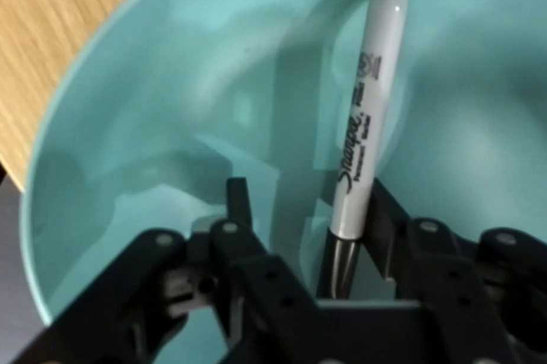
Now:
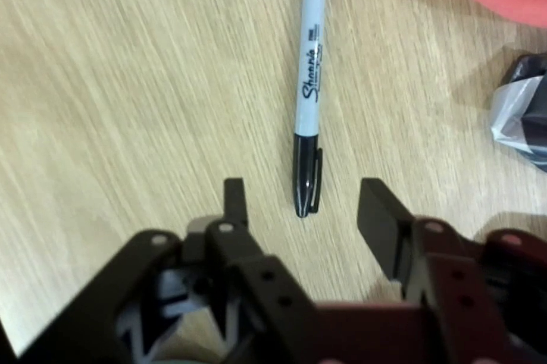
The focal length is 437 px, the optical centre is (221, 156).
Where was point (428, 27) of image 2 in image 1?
out of view
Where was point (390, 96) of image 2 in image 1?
out of view
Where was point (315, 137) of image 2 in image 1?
out of view
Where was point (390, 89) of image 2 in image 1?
out of view
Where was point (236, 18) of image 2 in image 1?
out of view
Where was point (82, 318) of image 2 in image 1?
on the gripper
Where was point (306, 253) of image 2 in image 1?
out of view
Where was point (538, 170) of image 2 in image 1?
out of view
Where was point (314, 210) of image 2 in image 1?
out of view
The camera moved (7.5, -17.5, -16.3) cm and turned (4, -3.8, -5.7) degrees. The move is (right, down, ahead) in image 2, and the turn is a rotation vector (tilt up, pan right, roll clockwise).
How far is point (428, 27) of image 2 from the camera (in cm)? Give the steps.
Match in image 1: out of view, so can't triangulate
Depth by eye ≈ 20.9 cm
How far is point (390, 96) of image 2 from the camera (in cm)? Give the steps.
Match in image 1: out of view, so can't triangulate
Depth by eye ≈ 22.3 cm
